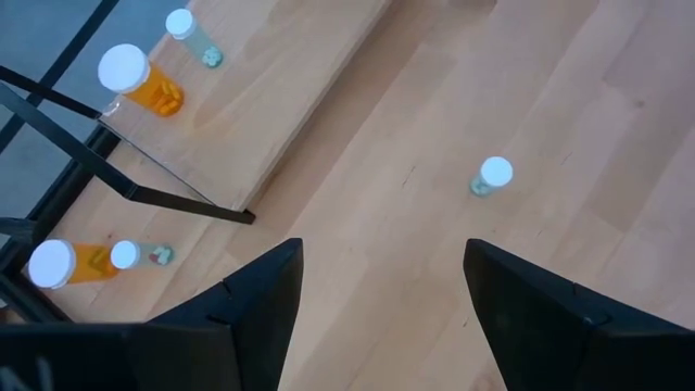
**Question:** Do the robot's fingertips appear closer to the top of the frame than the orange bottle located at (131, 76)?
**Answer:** no

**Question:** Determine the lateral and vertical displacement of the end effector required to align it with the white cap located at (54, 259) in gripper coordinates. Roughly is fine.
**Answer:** left by 29 centimetres and down by 11 centimetres

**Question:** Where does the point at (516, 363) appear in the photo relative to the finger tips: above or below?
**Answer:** below

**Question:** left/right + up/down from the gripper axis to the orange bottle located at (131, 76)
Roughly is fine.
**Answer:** left by 21 centimetres and up by 5 centimetres

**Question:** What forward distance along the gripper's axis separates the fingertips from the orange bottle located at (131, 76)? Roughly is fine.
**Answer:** 23 centimetres

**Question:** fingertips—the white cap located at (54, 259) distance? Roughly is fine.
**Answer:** 37 centimetres

